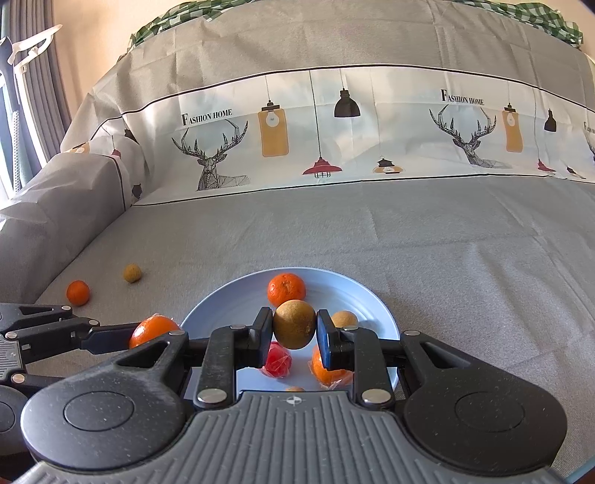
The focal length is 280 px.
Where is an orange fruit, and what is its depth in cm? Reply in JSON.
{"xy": [286, 286], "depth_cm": 27.2}
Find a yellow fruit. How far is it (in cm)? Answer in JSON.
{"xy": [294, 319], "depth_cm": 12.9}
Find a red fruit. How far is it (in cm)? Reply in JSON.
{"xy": [277, 365], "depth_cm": 20.5}
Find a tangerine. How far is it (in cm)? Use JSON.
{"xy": [77, 291], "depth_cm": 31.1}
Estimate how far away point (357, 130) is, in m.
0.57
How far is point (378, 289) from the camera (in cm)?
29.4
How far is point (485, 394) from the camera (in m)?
0.05
